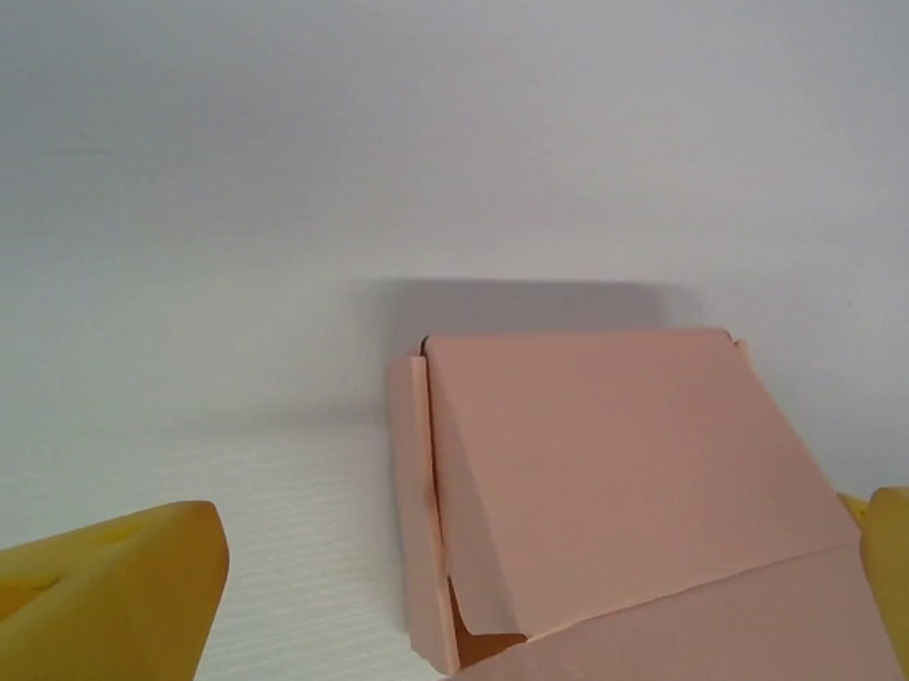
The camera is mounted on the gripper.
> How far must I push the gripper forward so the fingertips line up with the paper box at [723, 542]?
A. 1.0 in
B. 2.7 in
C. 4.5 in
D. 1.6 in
B
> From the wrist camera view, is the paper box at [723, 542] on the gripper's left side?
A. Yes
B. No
B
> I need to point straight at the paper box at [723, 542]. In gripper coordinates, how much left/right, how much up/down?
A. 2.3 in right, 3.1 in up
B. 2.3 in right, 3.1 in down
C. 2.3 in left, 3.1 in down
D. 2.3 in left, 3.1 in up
B
